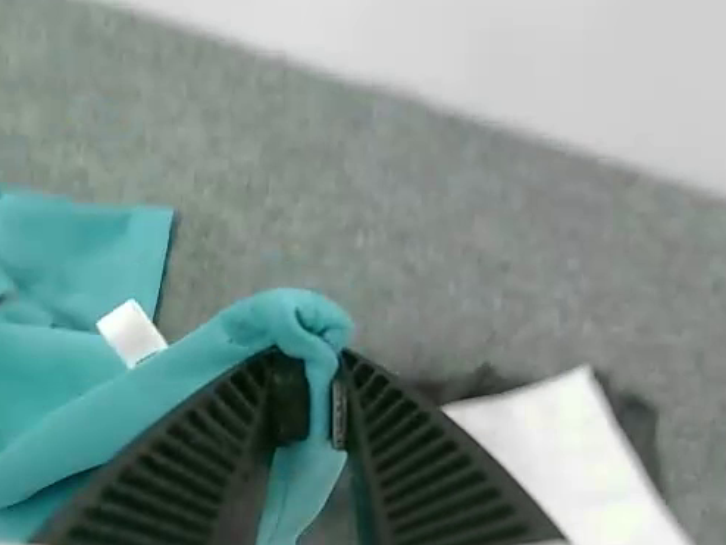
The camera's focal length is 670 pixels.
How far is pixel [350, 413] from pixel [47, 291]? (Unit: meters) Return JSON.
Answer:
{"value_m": 0.273}
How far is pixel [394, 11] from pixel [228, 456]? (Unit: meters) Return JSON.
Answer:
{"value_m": 0.442}
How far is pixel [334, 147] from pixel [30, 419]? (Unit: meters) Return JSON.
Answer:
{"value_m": 0.246}
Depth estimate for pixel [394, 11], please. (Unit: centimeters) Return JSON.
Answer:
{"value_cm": 48.1}
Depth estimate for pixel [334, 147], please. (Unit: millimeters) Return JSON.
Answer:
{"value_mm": 443}
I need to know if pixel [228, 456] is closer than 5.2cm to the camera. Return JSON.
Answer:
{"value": false}
